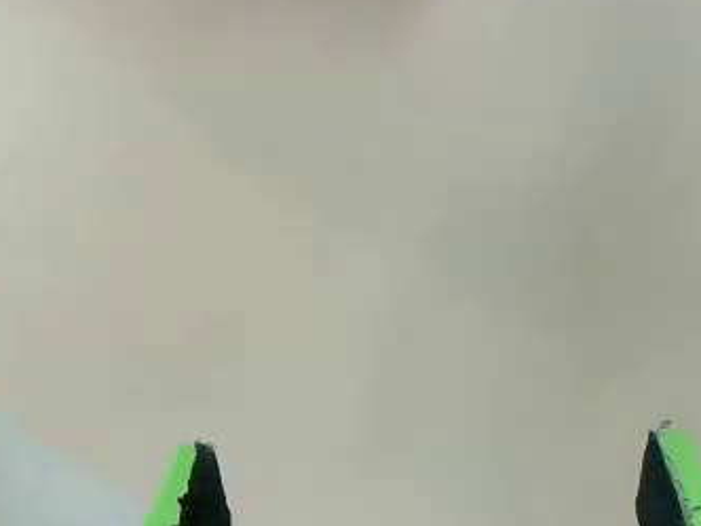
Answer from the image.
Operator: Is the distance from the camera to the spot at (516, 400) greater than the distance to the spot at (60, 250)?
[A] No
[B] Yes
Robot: [A]
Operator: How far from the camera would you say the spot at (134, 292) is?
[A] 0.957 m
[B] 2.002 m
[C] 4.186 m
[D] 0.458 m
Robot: [D]
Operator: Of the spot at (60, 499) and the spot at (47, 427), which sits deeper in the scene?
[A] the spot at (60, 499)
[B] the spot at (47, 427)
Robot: [A]
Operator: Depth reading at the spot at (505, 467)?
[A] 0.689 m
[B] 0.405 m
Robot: [B]
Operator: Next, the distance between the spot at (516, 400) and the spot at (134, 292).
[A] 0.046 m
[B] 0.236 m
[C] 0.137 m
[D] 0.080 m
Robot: [B]
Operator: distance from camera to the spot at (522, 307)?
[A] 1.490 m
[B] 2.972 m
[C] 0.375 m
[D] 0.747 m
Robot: [C]
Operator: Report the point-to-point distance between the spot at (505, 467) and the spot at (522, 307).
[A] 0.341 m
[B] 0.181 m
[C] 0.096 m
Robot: [C]
